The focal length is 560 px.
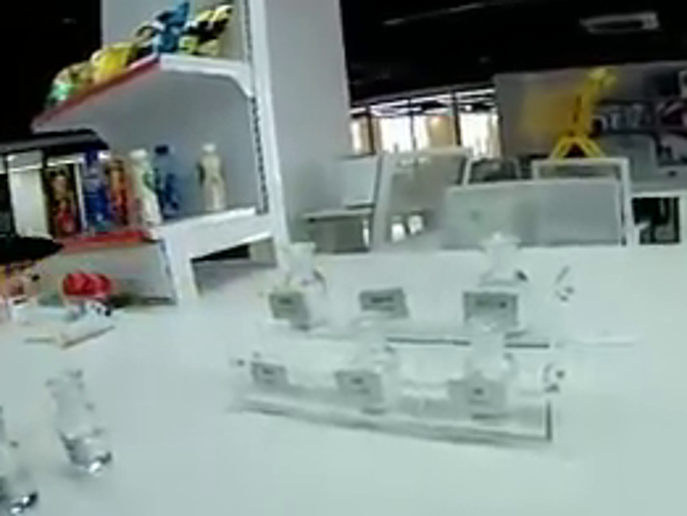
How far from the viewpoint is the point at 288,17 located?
3.43m

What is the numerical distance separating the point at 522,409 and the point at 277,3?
3483 millimetres

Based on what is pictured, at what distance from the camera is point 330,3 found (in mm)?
3790

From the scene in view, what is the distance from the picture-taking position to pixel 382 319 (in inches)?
20.30

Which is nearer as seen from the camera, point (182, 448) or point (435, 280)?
point (182, 448)

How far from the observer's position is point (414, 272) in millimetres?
1155

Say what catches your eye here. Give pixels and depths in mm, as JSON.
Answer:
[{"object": "rack", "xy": [396, 383], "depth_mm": 491}]

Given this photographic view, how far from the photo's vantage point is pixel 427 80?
561.9 centimetres

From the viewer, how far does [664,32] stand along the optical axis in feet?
15.61

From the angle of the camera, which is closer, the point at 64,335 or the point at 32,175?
the point at 64,335

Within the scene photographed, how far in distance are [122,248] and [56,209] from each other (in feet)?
1.55

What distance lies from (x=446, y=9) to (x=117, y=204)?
4594mm

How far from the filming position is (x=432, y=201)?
1.89m

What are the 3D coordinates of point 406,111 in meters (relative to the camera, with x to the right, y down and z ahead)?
(0.630, -1.529, 5.635)

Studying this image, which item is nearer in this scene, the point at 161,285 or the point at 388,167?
the point at 161,285

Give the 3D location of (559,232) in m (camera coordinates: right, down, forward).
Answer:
(0.516, -0.064, 1.263)

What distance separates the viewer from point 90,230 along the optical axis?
52.89 inches

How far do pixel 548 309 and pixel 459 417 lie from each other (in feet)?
0.40
